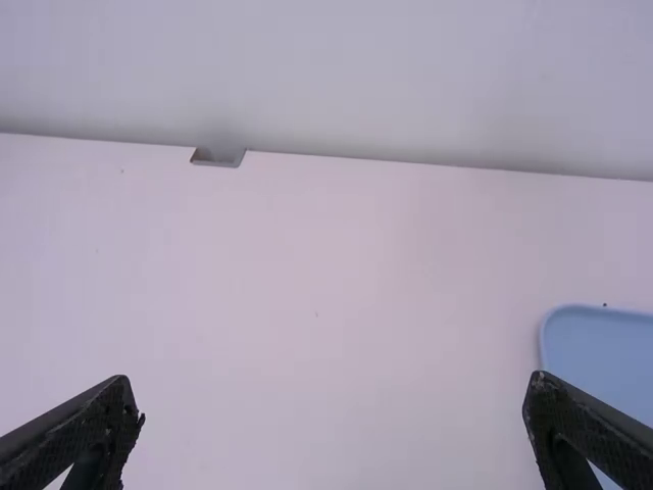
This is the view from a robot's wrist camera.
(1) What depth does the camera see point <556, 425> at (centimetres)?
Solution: Its depth is about 8.1 cm.
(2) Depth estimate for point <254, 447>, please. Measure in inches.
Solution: I'd estimate 11.5 in.
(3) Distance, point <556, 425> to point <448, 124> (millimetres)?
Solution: Around 417 mm.
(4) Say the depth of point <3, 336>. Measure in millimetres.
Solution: I'd estimate 360 mm.
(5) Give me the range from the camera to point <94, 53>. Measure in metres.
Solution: I'd say 0.452 m.
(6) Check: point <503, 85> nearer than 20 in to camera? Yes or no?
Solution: Yes
